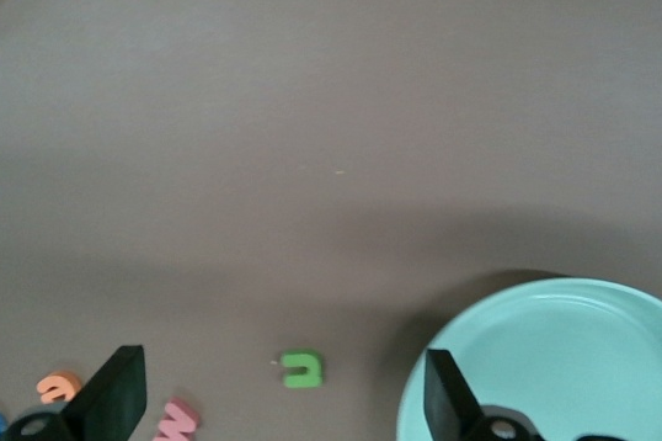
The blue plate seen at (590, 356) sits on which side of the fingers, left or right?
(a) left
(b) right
b

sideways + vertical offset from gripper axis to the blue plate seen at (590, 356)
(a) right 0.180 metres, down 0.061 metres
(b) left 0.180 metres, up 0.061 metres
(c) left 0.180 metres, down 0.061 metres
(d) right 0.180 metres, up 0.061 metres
a

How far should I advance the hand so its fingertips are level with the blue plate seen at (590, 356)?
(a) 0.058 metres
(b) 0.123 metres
b

